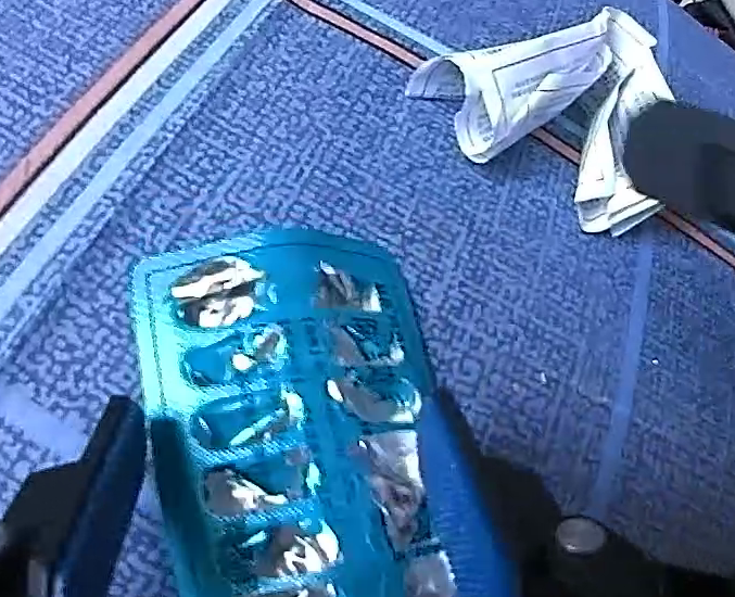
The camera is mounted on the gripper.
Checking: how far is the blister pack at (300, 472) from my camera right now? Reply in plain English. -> Looks like 12.4 cm.
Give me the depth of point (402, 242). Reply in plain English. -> 17.5 cm or so.
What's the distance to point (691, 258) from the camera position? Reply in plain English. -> Around 21.6 cm.
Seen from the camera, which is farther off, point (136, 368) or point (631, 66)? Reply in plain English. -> Point (631, 66) is further away.
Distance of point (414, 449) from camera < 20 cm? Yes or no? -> Yes.
